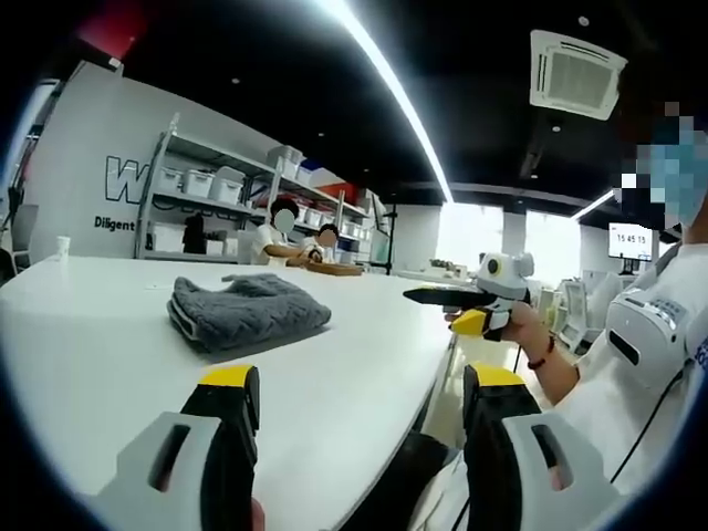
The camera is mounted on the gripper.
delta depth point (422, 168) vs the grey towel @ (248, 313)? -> About 3.97 metres
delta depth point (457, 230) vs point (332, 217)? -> About 1.11 metres
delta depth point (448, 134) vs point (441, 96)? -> About 0.80 metres
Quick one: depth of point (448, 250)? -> About 5.06 metres
